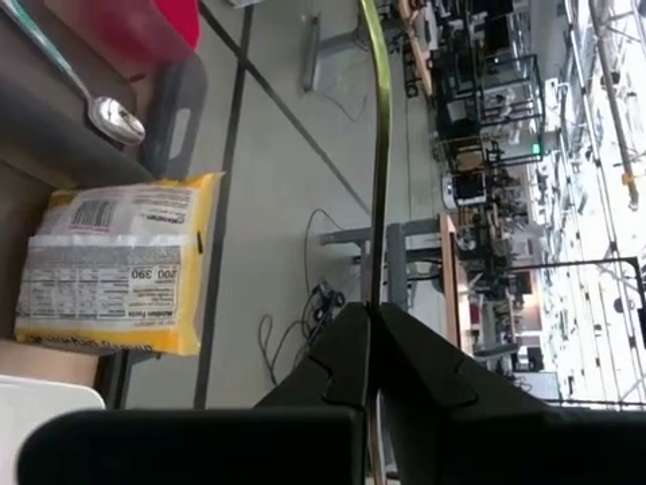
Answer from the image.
Could you tell me how far apart the surface at (415, 241) and the surface at (292, 240) really are? In meters, please.
0.87 m
Who is nearer to the camera, the surface at (415, 241) or the surface at (168, 152)?
the surface at (168, 152)
Give me the depth of the surface at (622, 132). In meters, please.
4.28 m
What's the z-distance of the surface at (534, 249) from the camera? In meters, please.
4.57 m
Identify whichever of the surface at (543, 158) and the surface at (292, 240) lies farther from the camera.
the surface at (543, 158)
How far is the surface at (285, 186) from me, looking through this camera? In meters, please.
2.47 m
need distance the surface at (168, 152) to the surface at (622, 132)
In meters, please.
5.10 m
